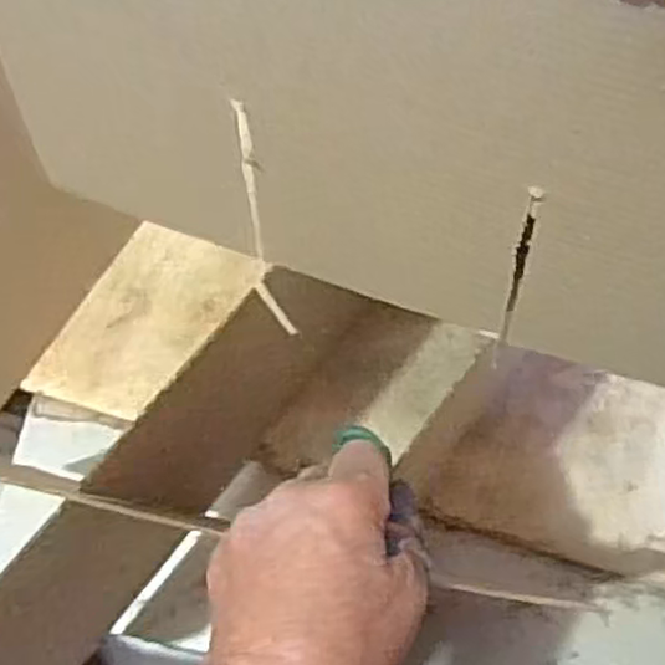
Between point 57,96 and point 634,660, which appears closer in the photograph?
point 57,96

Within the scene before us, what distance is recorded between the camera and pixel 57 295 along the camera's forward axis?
0.561 m

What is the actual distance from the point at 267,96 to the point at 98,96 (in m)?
0.078

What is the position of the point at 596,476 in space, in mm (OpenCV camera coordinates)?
(153, 83, 505)

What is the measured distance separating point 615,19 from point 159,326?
0.411 meters

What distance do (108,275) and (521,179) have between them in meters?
0.361

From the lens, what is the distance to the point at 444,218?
32.5 centimetres

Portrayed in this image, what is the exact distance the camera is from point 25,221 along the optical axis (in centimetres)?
51.9

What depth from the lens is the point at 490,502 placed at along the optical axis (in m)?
0.513

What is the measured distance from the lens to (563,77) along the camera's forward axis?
0.824 ft

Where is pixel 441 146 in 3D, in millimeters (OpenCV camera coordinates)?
(38, -65, 295)

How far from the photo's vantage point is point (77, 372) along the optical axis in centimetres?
57.1

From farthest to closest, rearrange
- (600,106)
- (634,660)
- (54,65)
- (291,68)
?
(634,660) → (54,65) → (291,68) → (600,106)

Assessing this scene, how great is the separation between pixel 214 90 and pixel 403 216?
8.5 cm

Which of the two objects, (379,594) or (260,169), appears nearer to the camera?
(379,594)

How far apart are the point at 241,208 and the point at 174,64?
0.074m

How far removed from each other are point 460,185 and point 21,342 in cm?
34.3

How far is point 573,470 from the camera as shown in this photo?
50.7cm

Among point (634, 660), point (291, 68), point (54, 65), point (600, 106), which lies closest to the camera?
point (600, 106)

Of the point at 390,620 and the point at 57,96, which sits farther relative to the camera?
the point at 57,96

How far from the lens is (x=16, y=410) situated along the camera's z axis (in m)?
0.577

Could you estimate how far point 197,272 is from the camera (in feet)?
1.944

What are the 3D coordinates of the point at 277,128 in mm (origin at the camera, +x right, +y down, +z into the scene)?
(-20, -75, 318)
